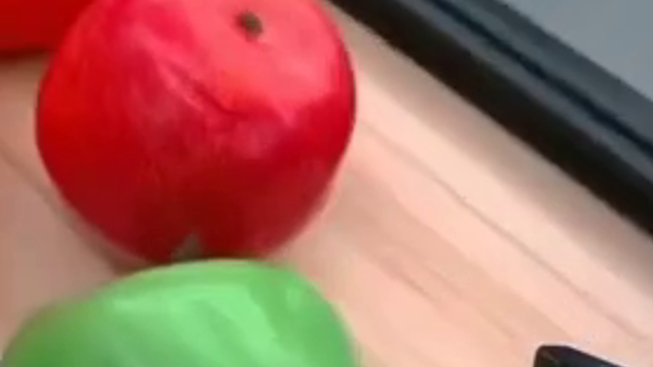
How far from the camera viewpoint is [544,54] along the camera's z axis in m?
0.290

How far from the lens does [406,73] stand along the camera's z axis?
28.6cm

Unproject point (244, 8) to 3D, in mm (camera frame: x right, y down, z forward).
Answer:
(-20, -42, 185)

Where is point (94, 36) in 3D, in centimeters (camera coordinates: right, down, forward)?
(-5.5, -3.5, 17.8)

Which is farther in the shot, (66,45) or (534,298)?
(534,298)

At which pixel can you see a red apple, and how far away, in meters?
(197,97), 0.173 meters

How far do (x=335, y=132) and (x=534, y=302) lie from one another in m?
0.096

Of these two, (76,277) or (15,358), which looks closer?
(15,358)

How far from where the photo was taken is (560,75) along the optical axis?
28.3 centimetres

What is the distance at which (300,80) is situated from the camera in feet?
0.602

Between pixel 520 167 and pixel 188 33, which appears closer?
pixel 188 33

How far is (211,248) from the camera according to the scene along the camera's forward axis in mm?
187

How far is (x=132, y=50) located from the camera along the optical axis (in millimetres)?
175

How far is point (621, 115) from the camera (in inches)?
10.96

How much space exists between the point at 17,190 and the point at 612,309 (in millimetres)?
187

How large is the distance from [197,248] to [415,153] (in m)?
0.104

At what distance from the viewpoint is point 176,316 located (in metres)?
0.140

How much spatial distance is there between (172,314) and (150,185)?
0.046 m
